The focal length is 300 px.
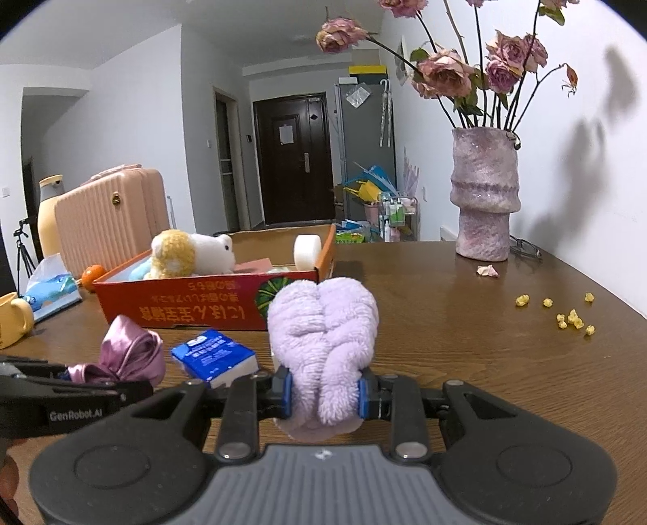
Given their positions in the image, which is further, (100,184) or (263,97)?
(263,97)

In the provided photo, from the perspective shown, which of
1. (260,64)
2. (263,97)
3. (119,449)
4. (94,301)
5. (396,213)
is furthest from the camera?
(263,97)

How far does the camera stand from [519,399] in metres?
0.196

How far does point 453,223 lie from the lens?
128.6 cm

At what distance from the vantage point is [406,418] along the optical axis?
0.233ft

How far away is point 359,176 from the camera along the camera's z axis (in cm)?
269.8

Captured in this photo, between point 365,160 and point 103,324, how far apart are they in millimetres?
2902

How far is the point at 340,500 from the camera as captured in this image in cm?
4.3

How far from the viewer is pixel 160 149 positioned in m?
2.410

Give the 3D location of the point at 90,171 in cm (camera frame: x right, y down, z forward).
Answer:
(-269.5, -138.3, 247.4)

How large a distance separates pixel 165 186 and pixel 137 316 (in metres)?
2.804

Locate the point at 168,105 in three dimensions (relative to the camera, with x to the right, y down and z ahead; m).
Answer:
(-1.519, -1.818, 2.222)

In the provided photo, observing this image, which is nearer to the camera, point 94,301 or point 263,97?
point 94,301

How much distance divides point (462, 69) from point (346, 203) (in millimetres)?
2803

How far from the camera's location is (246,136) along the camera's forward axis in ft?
13.159

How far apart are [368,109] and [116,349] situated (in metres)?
3.104

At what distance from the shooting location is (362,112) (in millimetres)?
2607

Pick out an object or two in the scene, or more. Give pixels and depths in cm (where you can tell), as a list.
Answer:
- yellow mug (12, 323)
- fluffy lilac scrunchie (324, 323): 13.1 cm
- pink scrunchie (130, 351): 18.1 cm
